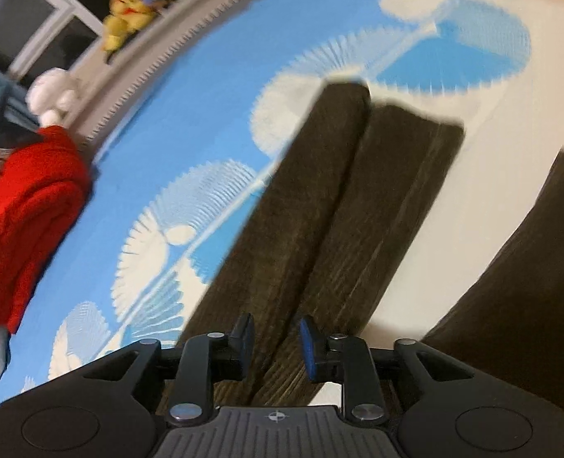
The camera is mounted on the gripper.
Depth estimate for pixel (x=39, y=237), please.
Measured from the camera, pixel (x=39, y=237) is 0.61m away.
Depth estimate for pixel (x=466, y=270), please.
Measured from the camera, pixel (x=466, y=270) is 0.18m away.
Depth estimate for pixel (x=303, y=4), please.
Measured from the camera, pixel (x=303, y=4) is 0.54m away.
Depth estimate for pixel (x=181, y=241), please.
Measured from the camera, pixel (x=181, y=241) is 0.36m away.
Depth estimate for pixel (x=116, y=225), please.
Measured from the camera, pixel (x=116, y=225) is 0.49m away.
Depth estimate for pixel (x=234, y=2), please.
Measured from the camera, pixel (x=234, y=2) is 0.90m away.
